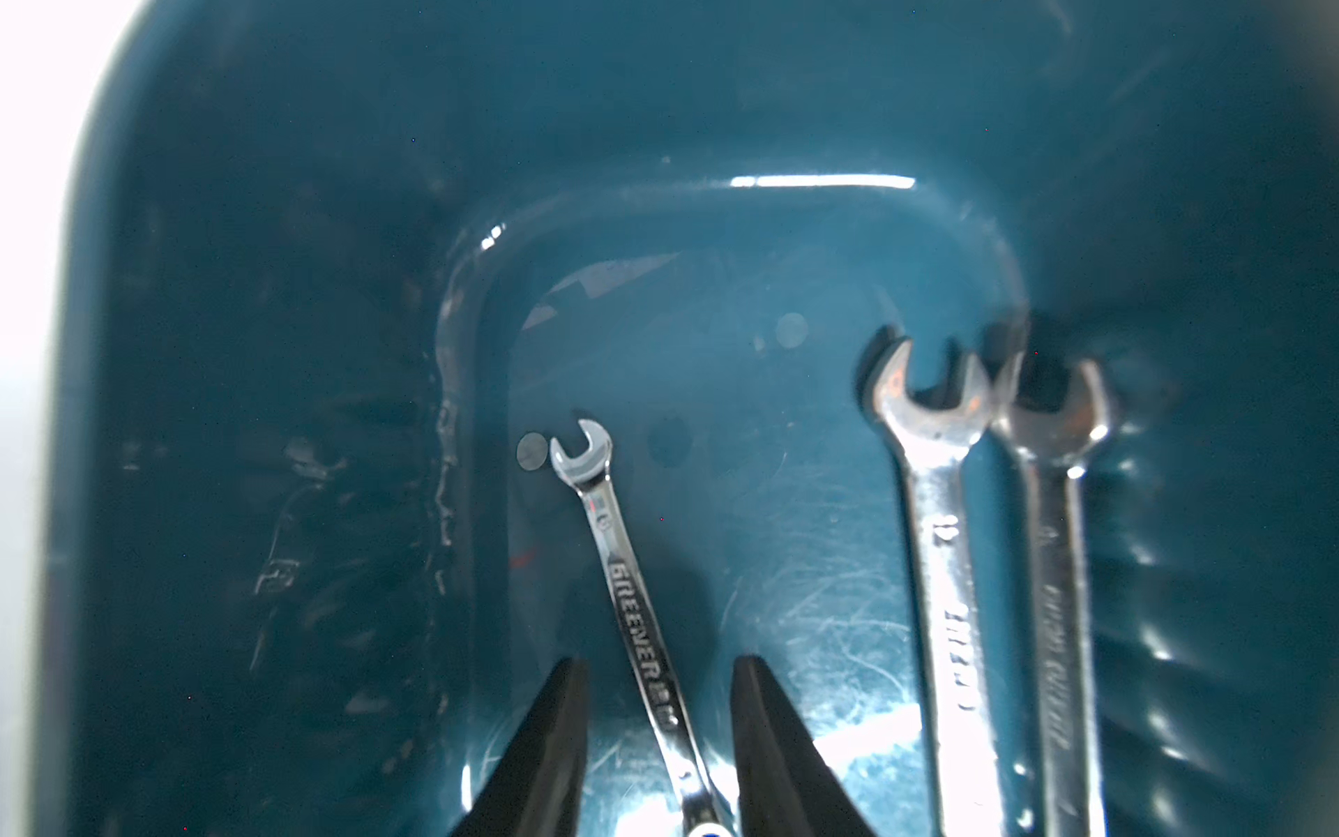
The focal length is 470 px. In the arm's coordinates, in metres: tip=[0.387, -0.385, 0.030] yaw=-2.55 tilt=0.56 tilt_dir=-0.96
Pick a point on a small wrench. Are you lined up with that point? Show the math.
Small wrench: at (637, 616)
Going straight down, the gripper lands at: (665, 653)
Gap right in the picture: about -0.006 m
Gap up in the picture: about 0.007 m
Picture right, in the arm's axes = (cos(yaw), sin(yaw)) = (cos(-2.55), sin(-2.55)) = (-0.830, -0.558)
Picture up, in the arm's axes = (-sin(yaw), cos(yaw)) = (0.558, -0.830)
Move = gap right * picture right + gap up * picture up = -0.006 * (-0.830, -0.558) + 0.007 * (0.558, -0.830) = (0.009, -0.002) m
Target = tip + move = (0.387, -0.385) + (0.009, -0.002) = (0.396, -0.387) m
Distance to move = sqrt(0.009^2 + (-0.002)^2) = 0.009 m
Lined up (within 0.02 m)? 0.009 < 0.02, so yes
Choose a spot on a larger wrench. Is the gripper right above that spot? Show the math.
Larger wrench: at (933, 522)
Going straight down, the gripper lands at: (665, 653)
Gap right in the picture: about 0.060 m
Gap up in the picture: about 0.027 m
Picture right, in the arm's axes = (cos(yaw), sin(yaw)) = (cos(-2.55), sin(-2.55)) = (-0.830, -0.558)
Picture up, in the arm's axes = (-sin(yaw), cos(yaw)) = (0.558, -0.830)
Move = gap right * picture right + gap up * picture up = 0.060 * (-0.830, -0.558) + 0.027 * (0.558, -0.830) = (-0.035, -0.056) m
Target = tip + move = (0.387, -0.385) + (-0.035, -0.056) = (0.352, -0.441) m
Distance to move = sqrt((-0.035)^2 + (-0.056)^2) = 0.066 m
Lined up (within 0.02 m)? 0.066 >= 0.02, so no
